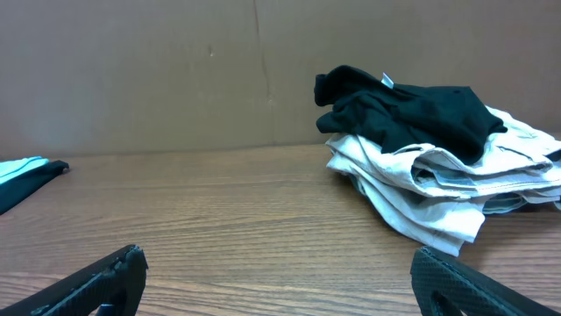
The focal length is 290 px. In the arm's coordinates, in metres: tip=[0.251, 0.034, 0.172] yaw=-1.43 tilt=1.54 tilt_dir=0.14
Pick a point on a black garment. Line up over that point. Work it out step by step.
Black garment: pixel (404, 115)
Spot straight below the gripper: below the picture
Error right in the picture ≈ 0.144 m
Error up in the picture ≈ 0.255 m
Picture right, in the arm's axes = (cos(yaw), sin(yaw)) = (cos(-1.43), sin(-1.43)) = (0.140, -0.990)
Picture up, in the arm's axes = (-sin(yaw), cos(yaw)) = (0.990, 0.140)
Move = error right × picture right + error up × picture up = 0.144 × (0.140, -0.990) + 0.255 × (0.990, 0.140) = (0.273, -0.107) m
Goal = tip + move = (0.251, 0.034) + (0.273, -0.107) = (0.524, -0.073) m
Distance to move = √(0.273² + (-0.107)²) = 0.293 m
Lined up before the move (within 0.02 m)? 0.293 ≥ 0.02, so no
